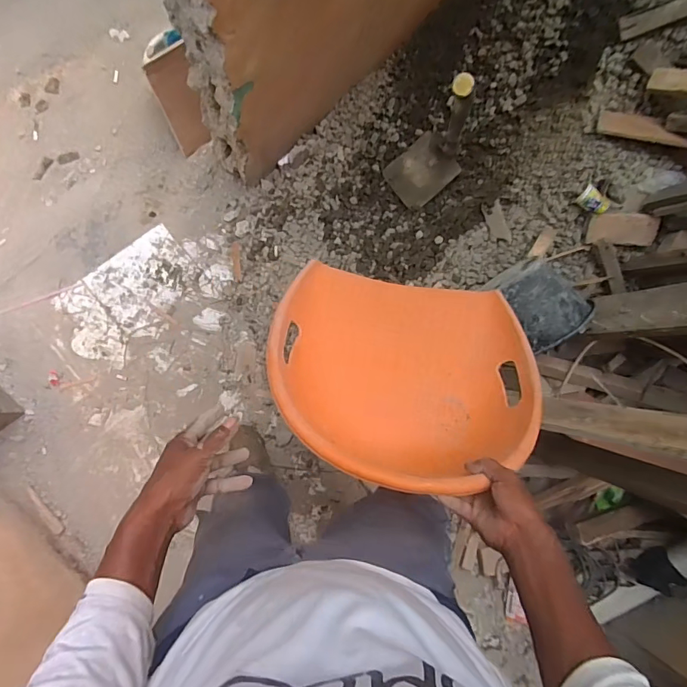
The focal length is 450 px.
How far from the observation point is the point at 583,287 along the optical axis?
134.8cm

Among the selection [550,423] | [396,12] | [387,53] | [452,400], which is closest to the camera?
[452,400]

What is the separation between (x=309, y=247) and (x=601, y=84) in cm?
91.7

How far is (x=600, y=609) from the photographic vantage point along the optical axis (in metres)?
1.242

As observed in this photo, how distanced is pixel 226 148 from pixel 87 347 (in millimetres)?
701

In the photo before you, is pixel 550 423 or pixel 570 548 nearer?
pixel 550 423

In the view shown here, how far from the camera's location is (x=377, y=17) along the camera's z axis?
3.636 ft

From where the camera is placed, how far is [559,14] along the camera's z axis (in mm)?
1236

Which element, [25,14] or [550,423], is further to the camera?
[25,14]

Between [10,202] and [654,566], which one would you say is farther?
[10,202]

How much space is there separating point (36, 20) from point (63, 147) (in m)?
0.404

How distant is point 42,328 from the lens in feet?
4.317

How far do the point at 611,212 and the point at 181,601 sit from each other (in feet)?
4.646

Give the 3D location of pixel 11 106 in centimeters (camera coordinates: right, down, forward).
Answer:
(-103.4, -73.7, 141.0)

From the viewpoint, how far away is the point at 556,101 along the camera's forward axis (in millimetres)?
1297

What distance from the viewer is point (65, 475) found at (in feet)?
4.179

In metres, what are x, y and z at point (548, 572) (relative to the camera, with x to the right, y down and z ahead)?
(0.218, 0.244, 0.483)

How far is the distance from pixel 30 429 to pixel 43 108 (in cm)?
100.6

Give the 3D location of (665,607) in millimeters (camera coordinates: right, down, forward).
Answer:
(844, 692, 1187)

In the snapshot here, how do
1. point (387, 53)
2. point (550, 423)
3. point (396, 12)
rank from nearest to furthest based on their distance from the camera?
1. point (550, 423)
2. point (396, 12)
3. point (387, 53)

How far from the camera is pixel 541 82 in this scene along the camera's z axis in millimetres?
1307

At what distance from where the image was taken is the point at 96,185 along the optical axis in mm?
1415

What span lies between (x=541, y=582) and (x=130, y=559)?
1.377 ft
